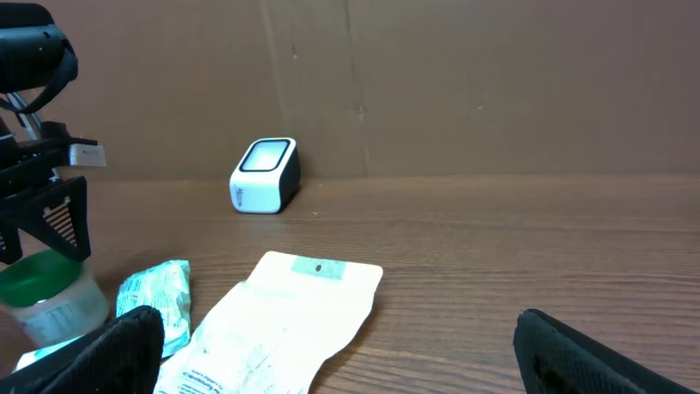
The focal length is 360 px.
Report the depth value at the point at x=216, y=238.
=> ~52.3 centimetres
Which is further into the scene, the point at x=95, y=120 or the point at x=43, y=79?
=> the point at x=95, y=120
Is it more than 100 centimetres from the camera to the point at x=632, y=107? Reply YES or NO.
=> NO
The point at x=54, y=362 — depth?
=> ~6.4 centimetres
